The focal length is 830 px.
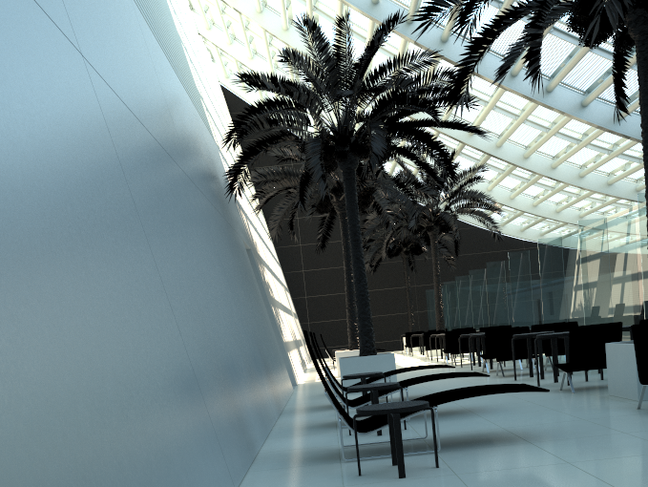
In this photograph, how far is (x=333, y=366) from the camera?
28.1 m

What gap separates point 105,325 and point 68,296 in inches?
18.3

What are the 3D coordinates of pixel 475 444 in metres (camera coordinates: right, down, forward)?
(1.34, 1.74, 7.14)

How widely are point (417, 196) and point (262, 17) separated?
733 centimetres

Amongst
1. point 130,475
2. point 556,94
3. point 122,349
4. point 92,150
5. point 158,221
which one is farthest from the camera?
point 556,94

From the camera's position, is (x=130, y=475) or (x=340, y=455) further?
(x=340, y=455)

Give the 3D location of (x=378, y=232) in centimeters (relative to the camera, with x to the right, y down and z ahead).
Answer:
(180, -33, 2822)

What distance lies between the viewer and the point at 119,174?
6.07 metres

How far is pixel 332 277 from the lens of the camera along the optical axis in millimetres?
40247

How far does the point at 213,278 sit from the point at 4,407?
23.1ft

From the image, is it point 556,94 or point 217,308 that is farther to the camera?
point 556,94

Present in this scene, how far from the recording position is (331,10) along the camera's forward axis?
25416 millimetres

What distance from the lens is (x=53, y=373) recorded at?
3.10 metres

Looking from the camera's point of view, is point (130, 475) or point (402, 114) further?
point (402, 114)

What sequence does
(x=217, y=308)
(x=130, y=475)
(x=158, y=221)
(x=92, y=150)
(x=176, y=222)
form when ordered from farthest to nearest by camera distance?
(x=217, y=308)
(x=176, y=222)
(x=158, y=221)
(x=92, y=150)
(x=130, y=475)

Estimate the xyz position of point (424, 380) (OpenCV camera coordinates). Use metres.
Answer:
(1.17, 1.58, 9.65)

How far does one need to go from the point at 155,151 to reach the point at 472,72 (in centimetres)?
438

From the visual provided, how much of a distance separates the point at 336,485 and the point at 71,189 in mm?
2775

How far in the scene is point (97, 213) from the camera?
489 cm

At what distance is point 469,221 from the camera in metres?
40.0

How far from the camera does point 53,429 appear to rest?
2.86 metres

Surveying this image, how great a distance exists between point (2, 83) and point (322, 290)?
36.4 metres

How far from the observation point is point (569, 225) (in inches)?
1457
